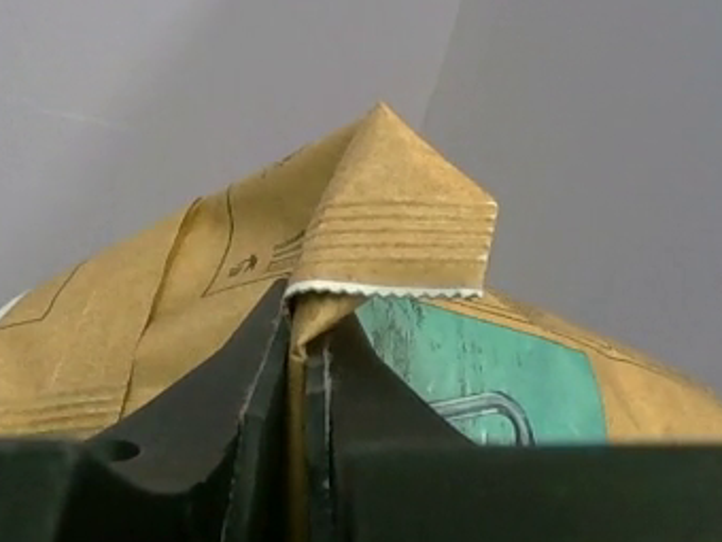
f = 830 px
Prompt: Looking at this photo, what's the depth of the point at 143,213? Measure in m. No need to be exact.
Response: Looking through the camera, the point at 143,213 is about 0.80 m away.

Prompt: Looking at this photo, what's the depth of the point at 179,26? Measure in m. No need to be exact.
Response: Looking through the camera, the point at 179,26 is about 0.71 m away.

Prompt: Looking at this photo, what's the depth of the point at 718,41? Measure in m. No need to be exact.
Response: Looking through the camera, the point at 718,41 is about 0.54 m away.

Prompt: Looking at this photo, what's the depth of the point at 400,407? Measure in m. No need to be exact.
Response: Looking through the camera, the point at 400,407 is about 0.09 m away.

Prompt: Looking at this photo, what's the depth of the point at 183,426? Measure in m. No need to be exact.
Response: Looking through the camera, the point at 183,426 is about 0.08 m away.

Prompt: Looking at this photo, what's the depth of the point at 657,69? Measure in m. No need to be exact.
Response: Looking through the camera, the point at 657,69 is about 0.59 m away.

